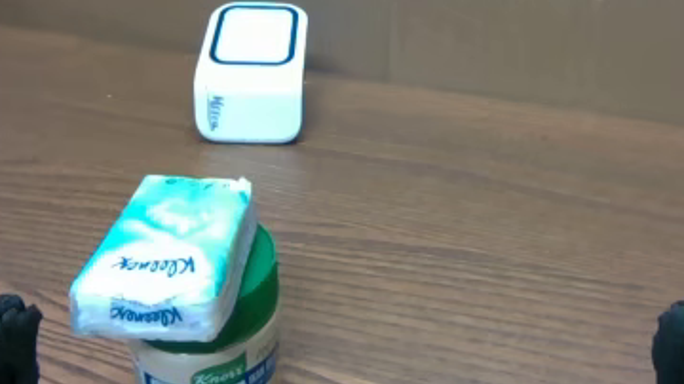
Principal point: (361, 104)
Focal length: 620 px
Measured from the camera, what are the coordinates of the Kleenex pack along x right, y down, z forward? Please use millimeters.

(-70, 62, 211)

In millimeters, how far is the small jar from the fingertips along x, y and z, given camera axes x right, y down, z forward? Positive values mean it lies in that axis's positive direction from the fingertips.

(-62, 78, 155)

